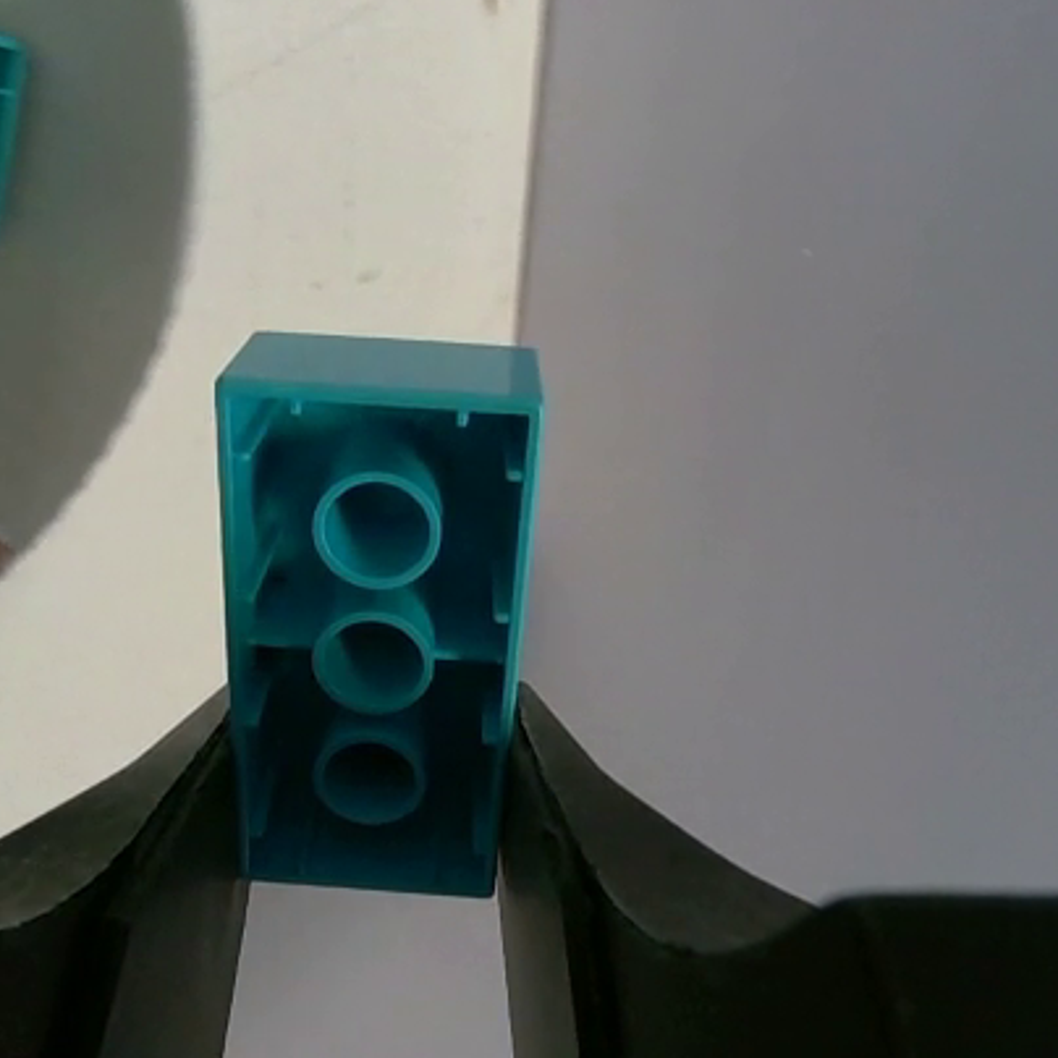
I'm curious how long the blue brick at (x=375, y=454) is. Tell me briefly.
=> The span of the blue brick at (x=375, y=454) along its longest direction is 63 millimetres.
Wider than 50 millimetres? I mean the blue brick at (x=375, y=454). Answer yes or no.
=> No.
